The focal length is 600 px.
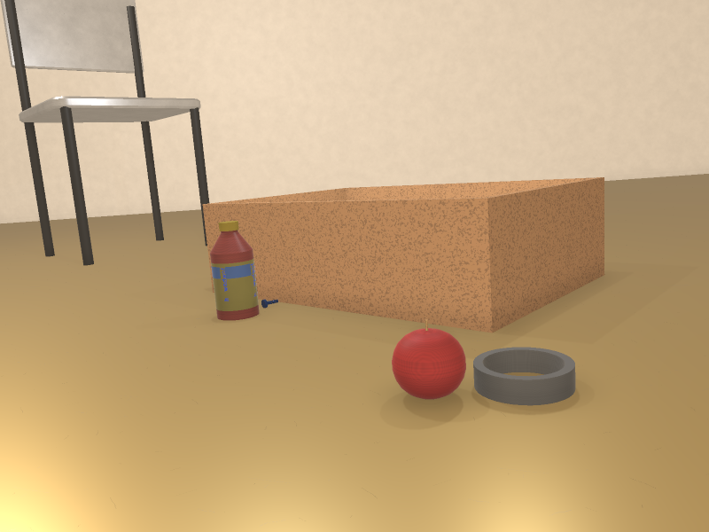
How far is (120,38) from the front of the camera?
2.07m

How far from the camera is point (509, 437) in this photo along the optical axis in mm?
474

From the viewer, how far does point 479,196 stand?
1173 mm

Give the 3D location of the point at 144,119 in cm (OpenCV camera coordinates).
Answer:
(-72.4, -50.6, 206.3)

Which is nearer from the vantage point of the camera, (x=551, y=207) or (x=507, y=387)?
(x=507, y=387)

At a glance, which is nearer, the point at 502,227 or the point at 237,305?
the point at 502,227

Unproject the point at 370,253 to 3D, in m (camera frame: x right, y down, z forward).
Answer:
(0.024, -0.019, 0.868)

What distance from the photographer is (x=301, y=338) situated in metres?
0.80

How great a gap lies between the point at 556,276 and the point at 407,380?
443mm

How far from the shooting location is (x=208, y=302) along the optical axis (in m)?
1.06

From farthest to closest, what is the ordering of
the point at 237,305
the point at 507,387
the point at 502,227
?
the point at 237,305 → the point at 502,227 → the point at 507,387

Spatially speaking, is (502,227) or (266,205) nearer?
(502,227)

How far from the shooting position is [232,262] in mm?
906

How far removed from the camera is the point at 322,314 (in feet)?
3.01

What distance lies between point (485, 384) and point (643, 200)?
2.10 m

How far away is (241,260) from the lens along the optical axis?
91.1 centimetres

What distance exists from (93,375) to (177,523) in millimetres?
371

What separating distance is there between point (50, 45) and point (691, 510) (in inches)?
84.16

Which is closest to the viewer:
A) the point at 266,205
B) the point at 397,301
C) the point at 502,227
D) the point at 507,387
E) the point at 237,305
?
the point at 507,387

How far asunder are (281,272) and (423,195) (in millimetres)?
401

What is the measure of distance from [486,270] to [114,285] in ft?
2.92

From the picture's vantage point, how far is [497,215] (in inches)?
29.50

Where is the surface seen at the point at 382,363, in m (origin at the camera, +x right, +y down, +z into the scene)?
(0.031, 0.110, 0.670)
